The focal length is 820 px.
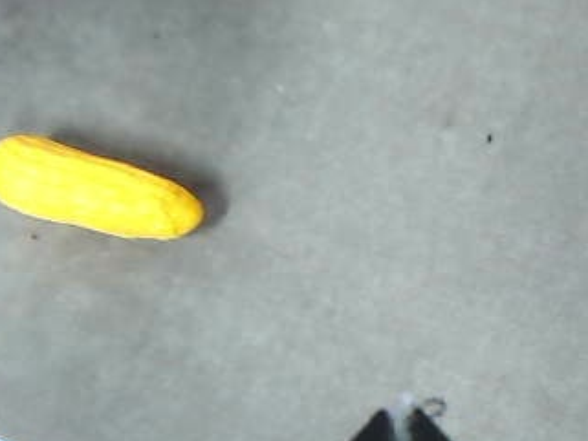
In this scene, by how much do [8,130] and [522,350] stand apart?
1.136ft

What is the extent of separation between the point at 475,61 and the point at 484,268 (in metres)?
0.110

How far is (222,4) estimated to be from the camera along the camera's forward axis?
19.74 inches

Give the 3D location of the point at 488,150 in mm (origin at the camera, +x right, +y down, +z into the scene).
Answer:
(99, -36, 418)

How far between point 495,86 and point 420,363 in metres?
0.148

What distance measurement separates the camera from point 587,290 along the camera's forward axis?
384mm

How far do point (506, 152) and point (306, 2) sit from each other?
0.486 ft

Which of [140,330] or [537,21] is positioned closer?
[537,21]

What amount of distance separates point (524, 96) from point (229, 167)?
169mm

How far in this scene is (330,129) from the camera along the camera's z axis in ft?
1.500

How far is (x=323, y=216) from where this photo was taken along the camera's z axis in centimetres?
44.9

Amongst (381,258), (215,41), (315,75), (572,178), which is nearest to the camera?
(572,178)

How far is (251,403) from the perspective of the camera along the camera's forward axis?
445 mm

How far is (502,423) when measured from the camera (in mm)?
388

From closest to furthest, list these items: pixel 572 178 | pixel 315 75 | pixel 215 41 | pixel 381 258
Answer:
pixel 572 178 → pixel 381 258 → pixel 315 75 → pixel 215 41

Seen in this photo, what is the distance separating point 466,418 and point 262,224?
0.154 metres

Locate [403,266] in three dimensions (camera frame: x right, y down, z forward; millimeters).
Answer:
(57, 24, 424)

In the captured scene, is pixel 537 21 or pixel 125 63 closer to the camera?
pixel 537 21

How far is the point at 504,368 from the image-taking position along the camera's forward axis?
0.393m

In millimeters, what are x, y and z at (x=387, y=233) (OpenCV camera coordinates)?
(49, 7, 432)

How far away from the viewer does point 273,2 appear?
1.601 ft

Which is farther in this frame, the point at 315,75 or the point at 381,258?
the point at 315,75

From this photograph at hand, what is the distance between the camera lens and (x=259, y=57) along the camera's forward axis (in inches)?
19.07
